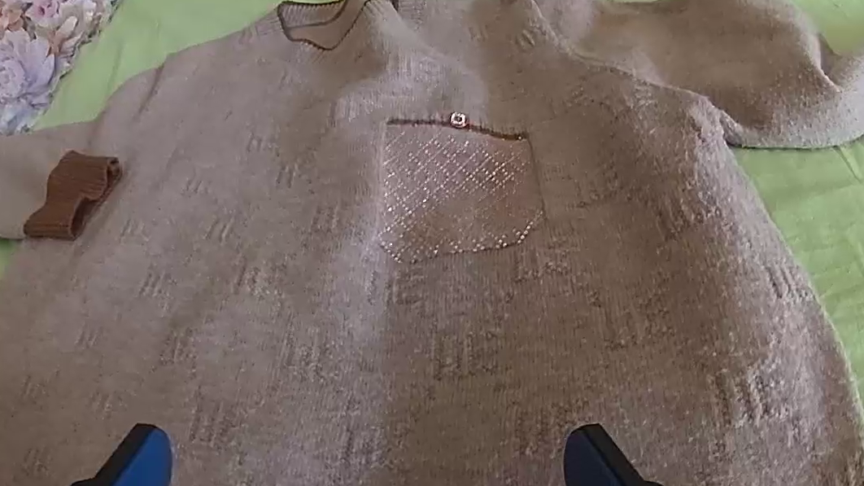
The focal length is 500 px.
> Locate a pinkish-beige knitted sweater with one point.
(372, 362)
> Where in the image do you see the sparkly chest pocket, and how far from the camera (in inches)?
(457, 191), 9.2 inches
